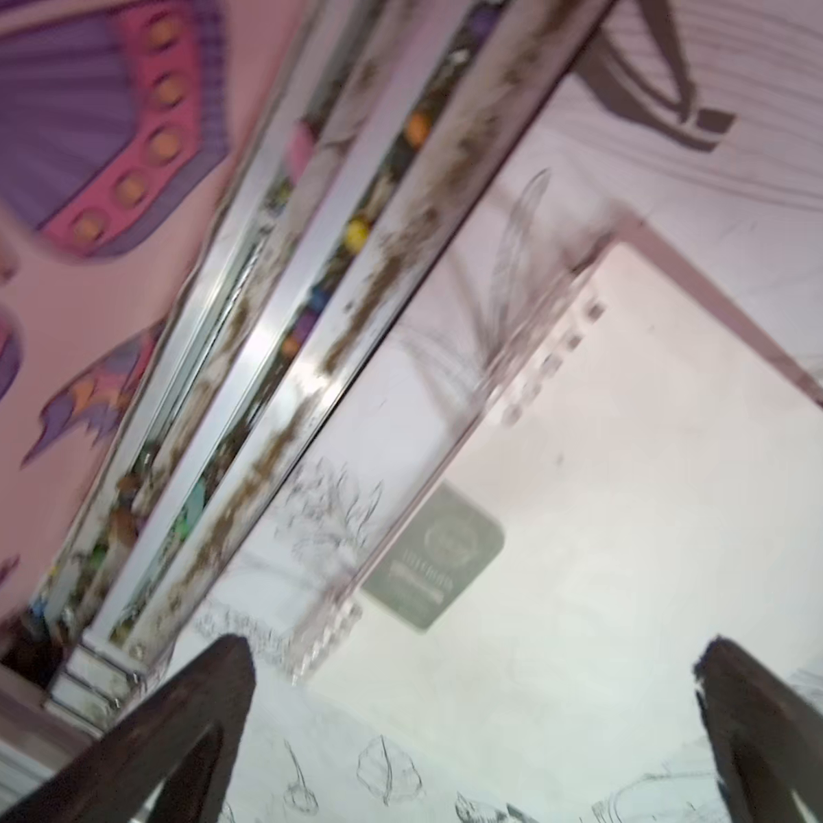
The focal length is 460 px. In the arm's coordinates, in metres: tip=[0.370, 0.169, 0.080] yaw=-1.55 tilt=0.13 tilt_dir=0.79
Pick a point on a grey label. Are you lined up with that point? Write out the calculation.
Grey label: pixel (452, 538)
Where the gripper would land: (496, 491)
Gap right in the picture ≈ -0.015 m
Gap up in the picture ≈ -0.019 m
Picture right, in the arm's axes = (cos(yaw), sin(yaw)) = (cos(-1.55), sin(-1.55)) = (0.021, -1.000)
Picture up, in the arm's axes = (-sin(yaw), cos(yaw)) = (1.000, 0.021)
Move = gap right * picture right + gap up * picture up = -0.015 * (0.021, -1.000) + (-0.019) * (1.000, 0.021) = (-0.019, 0.015) m
New position = tip + move = (0.370, 0.169) + (-0.019, 0.015) = (0.351, 0.184) m
Distance to move = sqrt((-0.019)^2 + 0.015^2) = 0.024 m
Lined up (within 0.02 m)? 0.024 >= 0.02, so no
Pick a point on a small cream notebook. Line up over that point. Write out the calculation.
Small cream notebook: pixel (689, 509)
Where the gripper would land: (496, 491)
Gap right in the picture ≈ 0.064 m
Gap up in the picture ≈ -0.004 m
Picture right, in the arm's axes = (cos(yaw), sin(yaw)) = (cos(-1.55), sin(-1.55)) = (0.021, -1.000)
Picture up, in the arm's axes = (-sin(yaw), cos(yaw)) = (1.000, 0.021)
Move = gap right * picture right + gap up * picture up = 0.064 * (0.021, -1.000) + (-0.004) * (1.000, 0.021) = (-0.003, -0.064) m
New position = tip + move = (0.370, 0.169) + (-0.003, -0.064) = (0.367, 0.105) m
Distance to move = sqrt((-0.003)^2 + (-0.064)^2) = 0.064 m
Lined up already (within 0.02 m)? 0.064 >= 0.02, so no
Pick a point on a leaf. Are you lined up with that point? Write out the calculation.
Leaf: pixel (387, 773)
Where the gripper would land: (496, 491)
Gap right in the picture ≈ -0.053 m
Gap up in the picture ≈ -0.162 m
Picture right, in the arm's axes = (cos(yaw), sin(yaw)) = (cos(-1.55), sin(-1.55)) = (0.021, -1.000)
Picture up, in the arm's axes = (-sin(yaw), cos(yaw)) = (1.000, 0.021)
Move = gap right * picture right + gap up * picture up = -0.053 * (0.021, -1.000) + (-0.162) * (1.000, 0.021) = (-0.163, 0.050) m
New position = tip + move = (0.370, 0.169) + (-0.163, 0.050) = (0.207, 0.219) m
Distance to move = sqrt((-0.163)^2 + 0.050^2) = 0.170 m
Lined up (within 0.02 m)? 0.170 >= 0.02, so no
